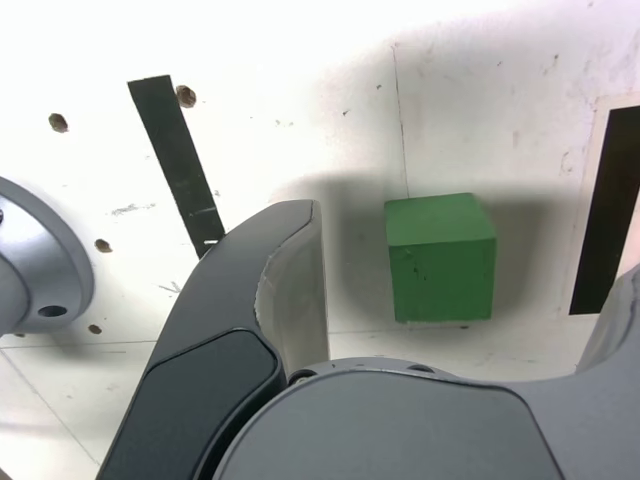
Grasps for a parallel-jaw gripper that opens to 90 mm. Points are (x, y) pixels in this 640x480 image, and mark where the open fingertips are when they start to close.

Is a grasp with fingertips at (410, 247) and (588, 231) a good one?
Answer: No

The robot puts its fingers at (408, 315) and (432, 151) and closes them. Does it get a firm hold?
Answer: Yes

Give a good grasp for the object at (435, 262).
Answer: [[364, 249], [502, 237]]

